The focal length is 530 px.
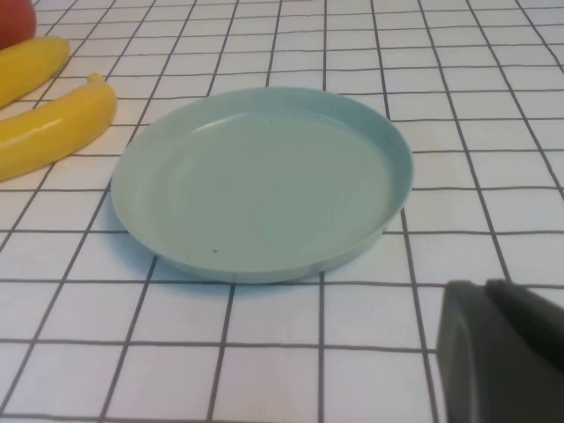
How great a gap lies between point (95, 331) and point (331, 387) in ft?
0.432

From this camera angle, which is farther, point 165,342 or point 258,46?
point 258,46

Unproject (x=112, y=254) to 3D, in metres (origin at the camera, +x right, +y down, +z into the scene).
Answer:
(-0.105, 0.019, 0.335)

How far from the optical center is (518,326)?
0.095m

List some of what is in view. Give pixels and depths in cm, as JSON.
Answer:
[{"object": "mint-green plate", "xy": [260, 181], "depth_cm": 37.4}]

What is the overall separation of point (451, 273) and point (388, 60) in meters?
0.269

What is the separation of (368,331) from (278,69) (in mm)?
309

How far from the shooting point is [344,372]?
0.863ft

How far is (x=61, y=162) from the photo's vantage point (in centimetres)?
40.9

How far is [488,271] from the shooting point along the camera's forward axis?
0.305 metres

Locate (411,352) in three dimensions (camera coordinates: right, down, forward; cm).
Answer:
(6.6, 6.5, 26.9)

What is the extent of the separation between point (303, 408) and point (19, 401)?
140mm

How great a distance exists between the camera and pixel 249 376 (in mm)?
265

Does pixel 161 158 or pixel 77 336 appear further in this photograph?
pixel 161 158

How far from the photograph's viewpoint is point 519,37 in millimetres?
519

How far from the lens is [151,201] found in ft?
1.195

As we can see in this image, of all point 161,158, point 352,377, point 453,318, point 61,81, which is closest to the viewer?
point 453,318

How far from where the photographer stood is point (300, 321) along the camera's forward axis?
28.8 cm
